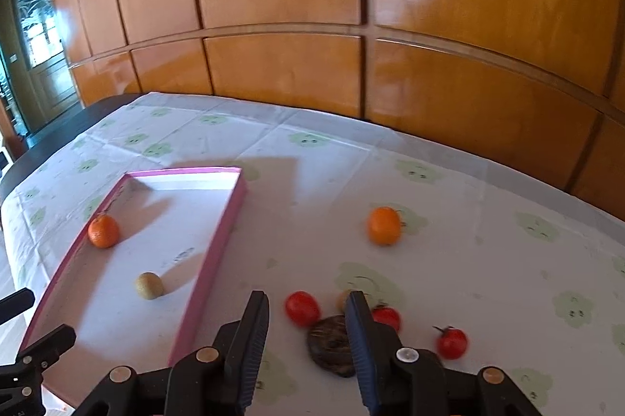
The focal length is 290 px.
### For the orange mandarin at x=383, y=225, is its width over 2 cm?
yes

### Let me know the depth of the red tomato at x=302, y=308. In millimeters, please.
227 mm

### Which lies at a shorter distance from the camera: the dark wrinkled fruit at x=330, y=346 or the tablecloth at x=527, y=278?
the dark wrinkled fruit

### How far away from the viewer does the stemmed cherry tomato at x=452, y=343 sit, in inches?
7.7 in

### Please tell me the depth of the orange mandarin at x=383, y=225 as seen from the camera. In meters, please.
0.281 m

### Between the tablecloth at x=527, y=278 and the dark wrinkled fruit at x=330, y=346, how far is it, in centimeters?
22.6 cm

